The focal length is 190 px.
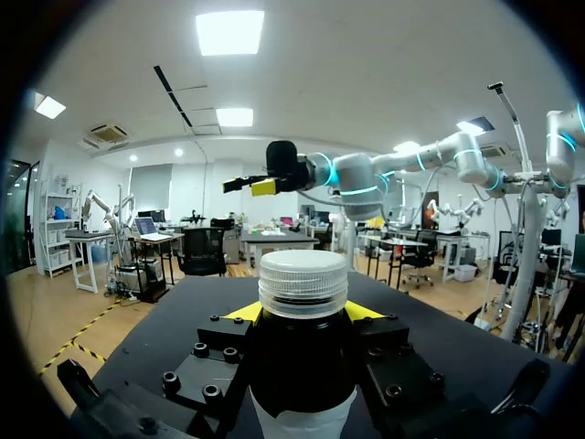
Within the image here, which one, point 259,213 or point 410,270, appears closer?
point 410,270

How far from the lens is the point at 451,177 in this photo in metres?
4.333

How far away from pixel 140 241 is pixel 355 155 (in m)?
2.107

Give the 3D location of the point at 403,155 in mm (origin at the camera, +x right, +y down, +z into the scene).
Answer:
(414, -284, 653)

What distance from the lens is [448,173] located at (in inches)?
171.84

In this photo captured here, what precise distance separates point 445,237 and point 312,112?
3.081 m

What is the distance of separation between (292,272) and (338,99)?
2.596 metres

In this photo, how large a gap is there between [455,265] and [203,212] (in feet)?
18.337

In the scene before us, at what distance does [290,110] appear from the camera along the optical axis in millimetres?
2348

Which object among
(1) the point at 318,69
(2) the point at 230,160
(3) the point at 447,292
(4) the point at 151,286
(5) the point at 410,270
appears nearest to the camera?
(1) the point at 318,69

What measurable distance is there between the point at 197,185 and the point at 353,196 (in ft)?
14.998

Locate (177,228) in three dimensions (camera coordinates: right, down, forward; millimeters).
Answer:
(-2585, 34, 3550)

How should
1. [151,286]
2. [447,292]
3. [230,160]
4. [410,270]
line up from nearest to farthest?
[151,286] < [447,292] < [410,270] < [230,160]

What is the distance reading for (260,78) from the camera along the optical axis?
1.602 m

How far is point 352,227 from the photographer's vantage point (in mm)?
2801

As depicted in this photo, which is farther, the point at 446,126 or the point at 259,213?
the point at 259,213

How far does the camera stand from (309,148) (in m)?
3.576

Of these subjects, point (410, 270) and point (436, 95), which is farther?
point (410, 270)

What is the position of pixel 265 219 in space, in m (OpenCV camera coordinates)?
(-0.793, -0.155, 4.511)

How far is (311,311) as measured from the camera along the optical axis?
7.2 centimetres

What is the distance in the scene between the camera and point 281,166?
0.397 meters

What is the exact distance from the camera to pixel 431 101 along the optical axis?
5.420 ft

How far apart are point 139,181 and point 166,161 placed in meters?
1.078
